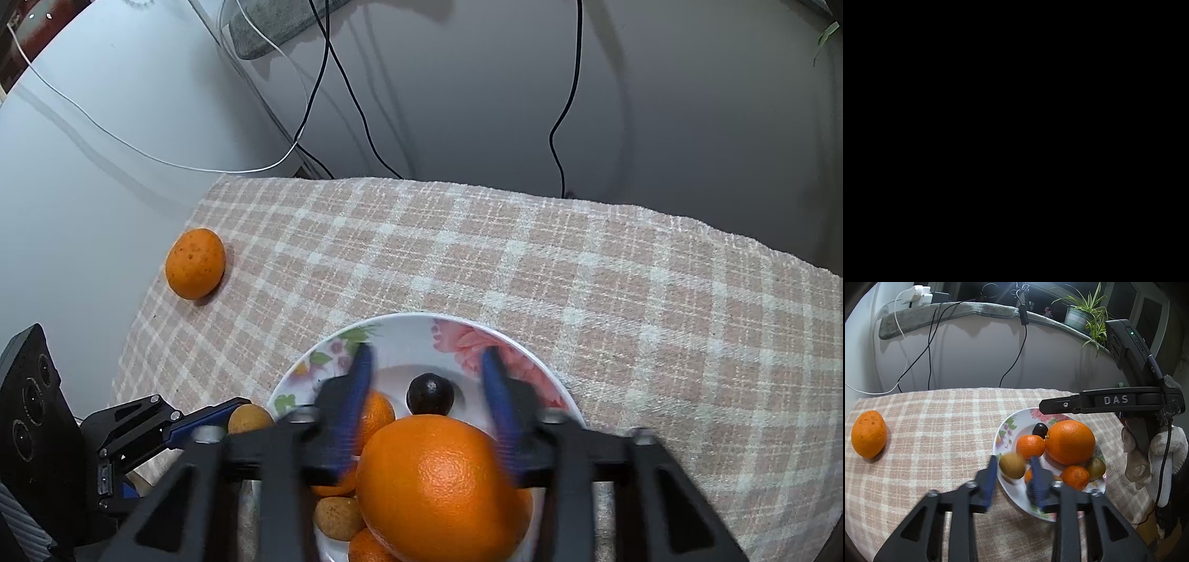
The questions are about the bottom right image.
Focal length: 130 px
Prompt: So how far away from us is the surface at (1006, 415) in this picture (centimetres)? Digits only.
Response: 24

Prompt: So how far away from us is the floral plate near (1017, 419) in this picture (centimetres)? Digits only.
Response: 19

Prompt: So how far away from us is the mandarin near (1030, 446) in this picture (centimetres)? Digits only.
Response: 16

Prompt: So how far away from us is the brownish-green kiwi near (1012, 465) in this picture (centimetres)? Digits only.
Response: 14

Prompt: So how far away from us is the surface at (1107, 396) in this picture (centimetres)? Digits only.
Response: 8

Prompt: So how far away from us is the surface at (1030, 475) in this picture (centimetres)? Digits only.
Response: 15

